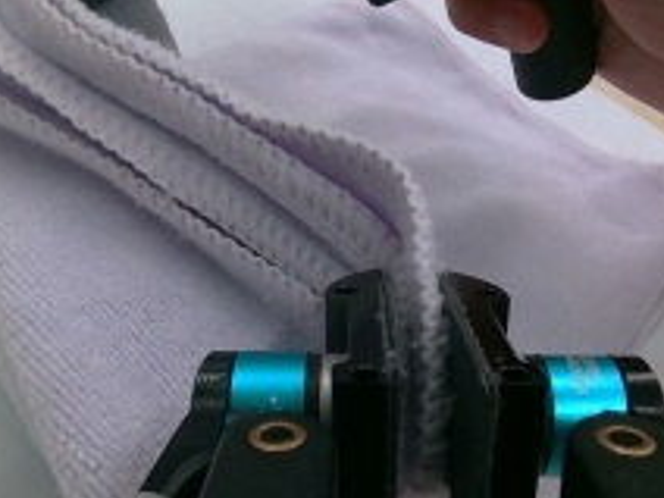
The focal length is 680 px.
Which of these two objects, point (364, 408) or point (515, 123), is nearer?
point (364, 408)

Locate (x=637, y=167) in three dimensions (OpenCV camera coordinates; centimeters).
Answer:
(13.6, -3.6, 30.3)

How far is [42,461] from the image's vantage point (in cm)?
15.9

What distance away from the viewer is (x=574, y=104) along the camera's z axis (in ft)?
1.123

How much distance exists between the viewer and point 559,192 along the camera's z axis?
0.276 metres

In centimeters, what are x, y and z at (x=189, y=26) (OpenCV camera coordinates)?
(-6.0, -9.4, 29.8)

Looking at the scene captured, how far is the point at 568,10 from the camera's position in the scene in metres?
0.180

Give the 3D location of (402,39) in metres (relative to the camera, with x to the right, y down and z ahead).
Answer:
(0.033, -0.098, 0.326)

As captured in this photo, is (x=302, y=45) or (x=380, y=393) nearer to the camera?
(x=380, y=393)

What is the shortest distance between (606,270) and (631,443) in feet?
0.609

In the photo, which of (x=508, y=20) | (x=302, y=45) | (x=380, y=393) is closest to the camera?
(x=380, y=393)

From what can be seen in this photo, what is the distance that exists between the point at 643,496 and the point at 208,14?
0.949ft

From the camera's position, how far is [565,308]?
0.753ft

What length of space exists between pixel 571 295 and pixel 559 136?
105mm

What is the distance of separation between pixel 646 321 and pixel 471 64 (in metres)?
0.155

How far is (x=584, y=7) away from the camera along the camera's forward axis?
18.1cm

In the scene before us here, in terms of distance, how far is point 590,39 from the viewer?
0.187m

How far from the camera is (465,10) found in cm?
18.2

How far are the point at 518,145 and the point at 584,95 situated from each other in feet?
0.268

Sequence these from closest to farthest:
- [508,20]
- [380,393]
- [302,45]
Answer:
[380,393], [508,20], [302,45]

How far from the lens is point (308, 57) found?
11.56 inches

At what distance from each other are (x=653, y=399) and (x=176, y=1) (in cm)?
28.0

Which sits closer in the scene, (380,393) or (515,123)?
(380,393)
